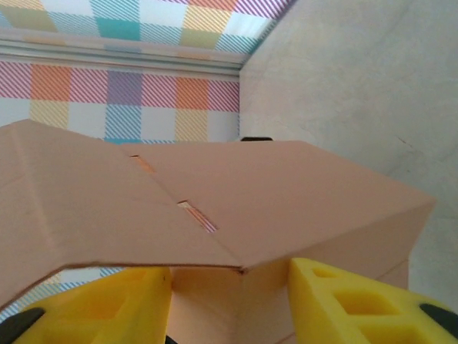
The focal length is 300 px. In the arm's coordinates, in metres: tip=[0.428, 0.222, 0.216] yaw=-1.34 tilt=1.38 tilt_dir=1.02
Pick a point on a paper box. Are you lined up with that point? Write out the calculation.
Paper box: pixel (221, 213)
Going straight down, the gripper lands: right of the picture
Gap right in the picture: about -0.010 m
Gap up in the picture: about 0.020 m
Picture right, in the arm's axes = (cos(yaw), sin(yaw)) = (cos(-1.34), sin(-1.34)) = (0.229, -0.973)
Picture up, in the arm's axes = (-sin(yaw), cos(yaw)) = (0.973, 0.229)
Move = gap right * picture right + gap up * picture up = -0.010 * (0.229, -0.973) + 0.020 * (0.973, 0.229) = (0.017, 0.014) m
New position = tip + move = (0.428, 0.222) + (0.017, 0.014) = (0.445, 0.236) m
Length of the move = sqrt(0.017^2 + 0.014^2) = 0.022 m
Lined up (within 0.02 m)? 0.022 >= 0.02, so no
